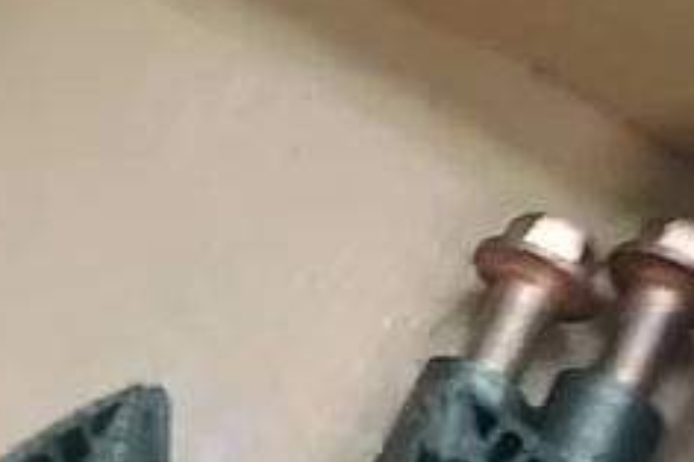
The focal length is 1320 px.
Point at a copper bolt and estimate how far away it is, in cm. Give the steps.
Position in the image: (669, 272)
Endpoints: (659, 379), (673, 218)
Size in pixels = √((673 - 659)² + (379 - 218)²) = 162 px
Actual size ≈ 2.5 cm
Distance from the camera = focal length × actual size / size in pixels = 1320 × 2.5 / 162 = 20.4 cm
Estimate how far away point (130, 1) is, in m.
0.243
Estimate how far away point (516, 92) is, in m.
0.236
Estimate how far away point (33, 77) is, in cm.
23.6
